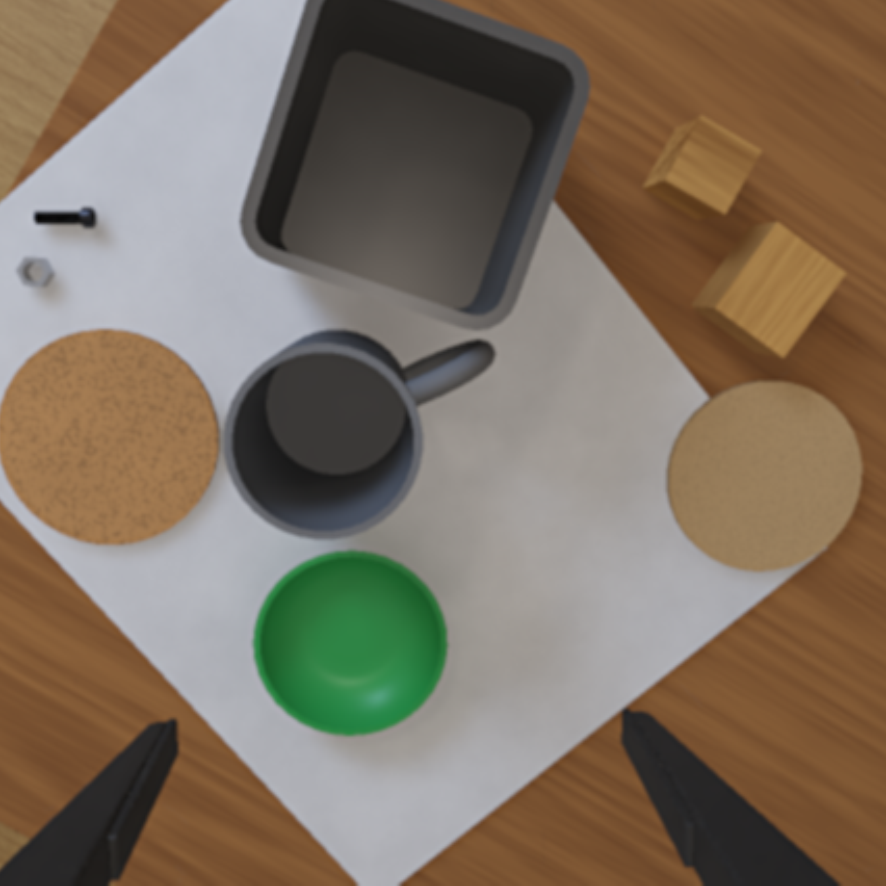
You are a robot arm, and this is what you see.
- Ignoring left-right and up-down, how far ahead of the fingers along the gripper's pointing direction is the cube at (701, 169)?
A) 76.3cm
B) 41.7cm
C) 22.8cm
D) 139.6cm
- C)
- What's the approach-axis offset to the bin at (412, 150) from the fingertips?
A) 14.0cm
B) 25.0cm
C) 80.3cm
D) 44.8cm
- B)
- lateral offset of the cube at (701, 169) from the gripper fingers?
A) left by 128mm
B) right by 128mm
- B)
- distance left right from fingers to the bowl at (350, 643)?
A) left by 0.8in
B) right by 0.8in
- A)
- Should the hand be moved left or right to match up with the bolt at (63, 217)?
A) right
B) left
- B)
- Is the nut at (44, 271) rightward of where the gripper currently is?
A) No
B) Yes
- A)
